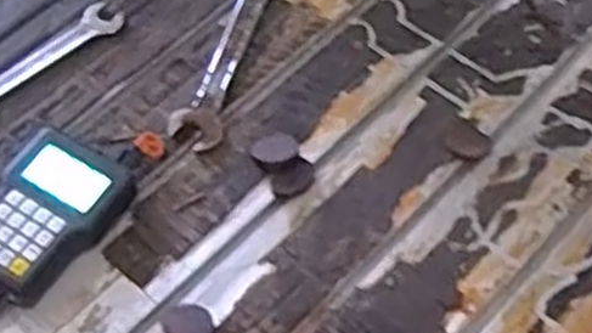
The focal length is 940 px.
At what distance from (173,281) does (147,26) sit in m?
0.296

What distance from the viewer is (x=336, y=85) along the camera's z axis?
3.050ft

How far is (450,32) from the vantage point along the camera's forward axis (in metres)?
0.968

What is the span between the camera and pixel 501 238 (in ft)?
2.763

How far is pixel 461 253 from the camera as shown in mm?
835

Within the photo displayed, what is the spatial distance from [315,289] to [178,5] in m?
0.358

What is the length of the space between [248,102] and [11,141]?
0.768ft

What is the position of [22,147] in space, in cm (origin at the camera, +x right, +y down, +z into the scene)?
(-26.1, -1.8, 88.0)

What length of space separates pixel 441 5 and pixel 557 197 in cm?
24.4

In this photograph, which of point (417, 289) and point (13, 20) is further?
point (13, 20)

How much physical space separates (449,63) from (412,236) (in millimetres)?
202

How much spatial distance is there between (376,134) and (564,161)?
0.568ft

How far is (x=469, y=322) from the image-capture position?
79.8cm

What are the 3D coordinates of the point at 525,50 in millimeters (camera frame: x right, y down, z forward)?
(230, -117, 956)

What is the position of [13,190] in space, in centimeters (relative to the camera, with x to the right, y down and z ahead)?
(-25.0, 2.1, 82.1)

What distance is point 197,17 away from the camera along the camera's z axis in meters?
0.980

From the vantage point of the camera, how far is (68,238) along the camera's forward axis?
0.809 meters

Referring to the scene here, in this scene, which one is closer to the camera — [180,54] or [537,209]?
[537,209]

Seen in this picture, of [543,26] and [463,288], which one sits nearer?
[463,288]

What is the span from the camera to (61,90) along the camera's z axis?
925mm

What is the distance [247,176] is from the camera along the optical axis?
0.867m
